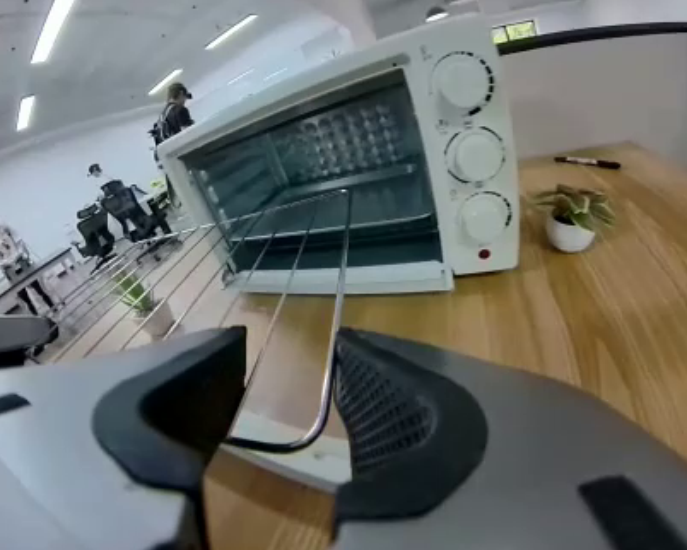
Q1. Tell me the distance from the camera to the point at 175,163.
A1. Measured from the camera, the point at 175,163 is 28.4 cm away.

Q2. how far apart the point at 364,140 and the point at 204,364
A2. Taking depth into account, the point at 364,140 and the point at 204,364 are 46.9 cm apart.

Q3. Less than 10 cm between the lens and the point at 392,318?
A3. no

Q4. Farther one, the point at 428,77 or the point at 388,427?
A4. Of the pair the point at 428,77 and the point at 388,427, the one farther out is the point at 428,77.

